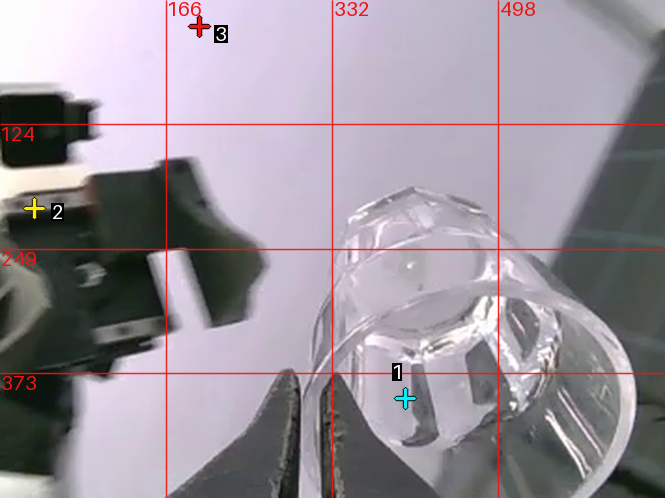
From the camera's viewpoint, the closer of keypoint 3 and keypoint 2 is keypoint 2.
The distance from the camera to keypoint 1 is 17 centimeters.
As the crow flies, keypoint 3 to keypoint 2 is 53 centimeters.
